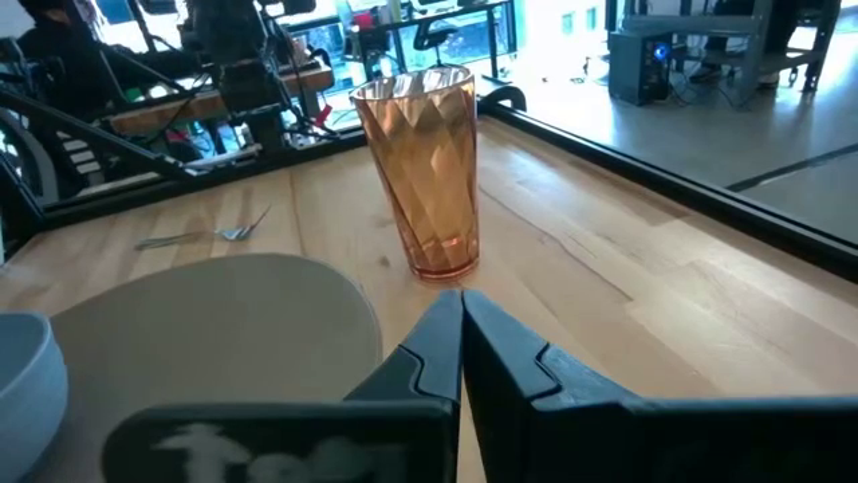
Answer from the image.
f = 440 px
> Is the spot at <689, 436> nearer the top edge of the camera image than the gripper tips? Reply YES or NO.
NO.
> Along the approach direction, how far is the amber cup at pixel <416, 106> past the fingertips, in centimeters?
20.8
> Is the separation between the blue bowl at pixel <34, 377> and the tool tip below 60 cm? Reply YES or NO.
YES.
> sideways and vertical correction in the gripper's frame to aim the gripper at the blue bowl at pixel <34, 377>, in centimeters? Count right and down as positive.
-23.1, 10.3
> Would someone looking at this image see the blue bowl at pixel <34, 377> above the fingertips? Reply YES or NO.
NO.
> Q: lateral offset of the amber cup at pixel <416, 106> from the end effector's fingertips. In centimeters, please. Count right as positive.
-1.8
